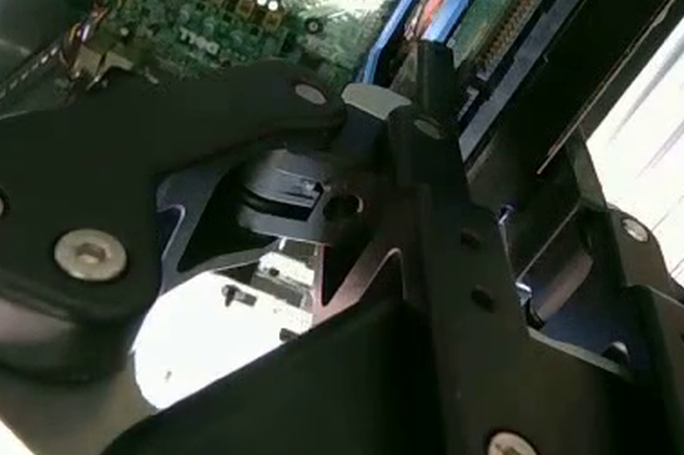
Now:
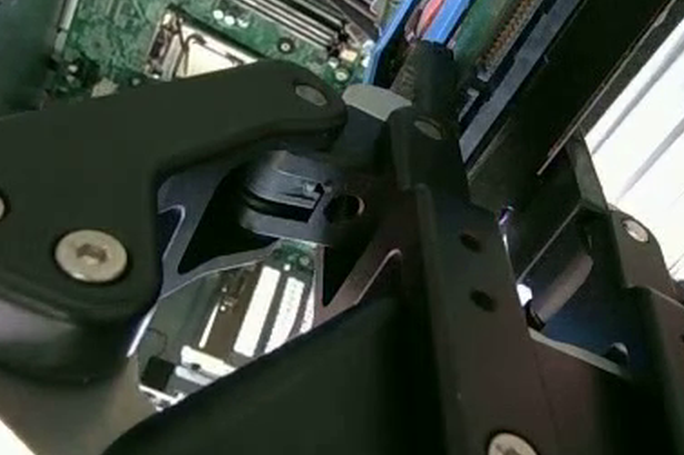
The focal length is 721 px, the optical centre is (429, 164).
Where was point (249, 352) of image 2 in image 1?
hidden
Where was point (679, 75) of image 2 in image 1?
out of view
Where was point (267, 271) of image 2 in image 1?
hidden
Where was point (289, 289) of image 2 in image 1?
hidden
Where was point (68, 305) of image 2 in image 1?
on the gripper
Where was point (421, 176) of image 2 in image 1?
on the gripper
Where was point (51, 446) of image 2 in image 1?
on the gripper
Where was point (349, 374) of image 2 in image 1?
on the gripper
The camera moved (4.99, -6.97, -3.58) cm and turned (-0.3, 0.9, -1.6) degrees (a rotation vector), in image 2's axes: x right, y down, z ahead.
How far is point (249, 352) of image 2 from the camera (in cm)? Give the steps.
In image 1: hidden, so can't triangulate
Depth by eye ≈ 46.7 cm
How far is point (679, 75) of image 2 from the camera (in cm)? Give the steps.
In image 1: out of view, so can't triangulate
Depth by eye ≈ 46.3 cm
